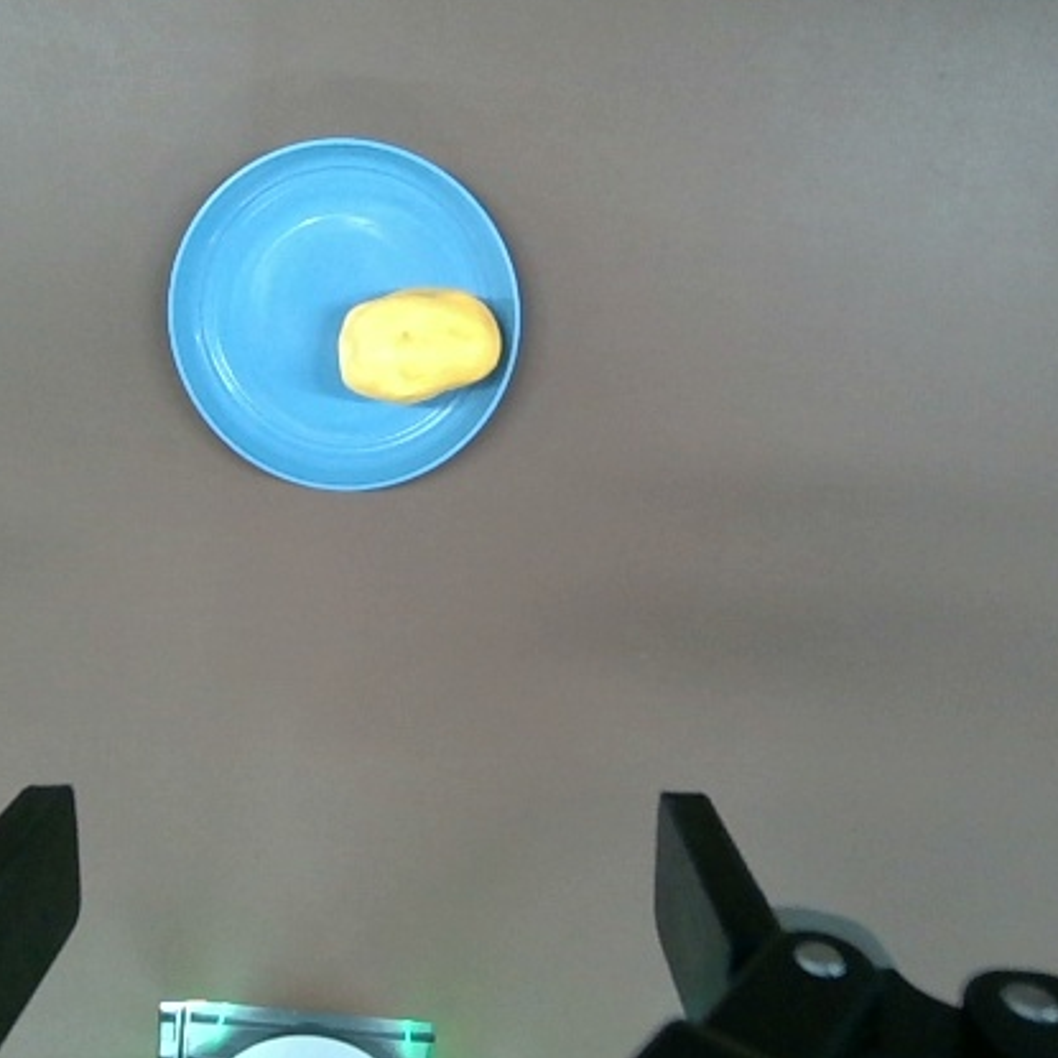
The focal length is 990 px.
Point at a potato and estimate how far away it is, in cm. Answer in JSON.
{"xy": [421, 342], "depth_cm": 53.9}
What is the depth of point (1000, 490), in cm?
61.9
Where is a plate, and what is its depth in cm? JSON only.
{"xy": [261, 322], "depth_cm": 58.1}
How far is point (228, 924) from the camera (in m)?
0.682
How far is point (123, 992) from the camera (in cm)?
69.4
